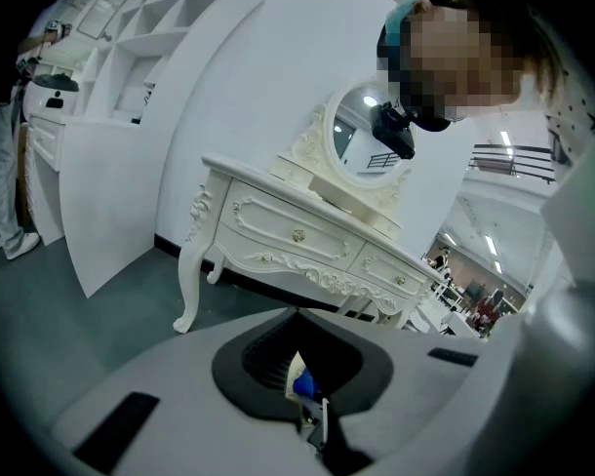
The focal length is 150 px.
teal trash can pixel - No teal trash can in this image.
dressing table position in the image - (308, 242)
